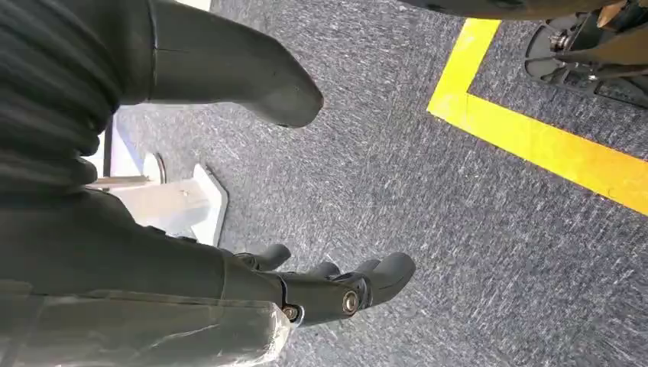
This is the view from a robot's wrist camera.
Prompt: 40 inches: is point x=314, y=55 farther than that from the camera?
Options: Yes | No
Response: No

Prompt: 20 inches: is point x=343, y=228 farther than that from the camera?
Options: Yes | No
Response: Yes

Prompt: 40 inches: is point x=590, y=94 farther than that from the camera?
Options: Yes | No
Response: No

